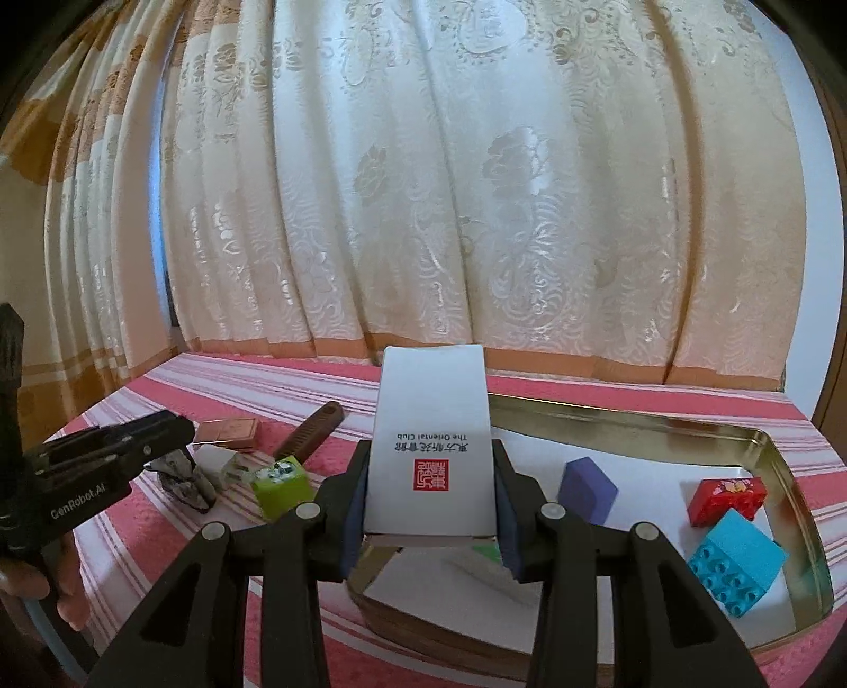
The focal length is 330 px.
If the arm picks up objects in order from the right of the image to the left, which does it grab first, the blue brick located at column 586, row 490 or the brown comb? the blue brick
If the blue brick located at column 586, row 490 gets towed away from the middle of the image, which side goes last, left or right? left
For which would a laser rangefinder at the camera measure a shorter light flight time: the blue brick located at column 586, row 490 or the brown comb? the blue brick
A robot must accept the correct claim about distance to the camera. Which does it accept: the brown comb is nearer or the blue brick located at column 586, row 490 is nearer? the blue brick is nearer
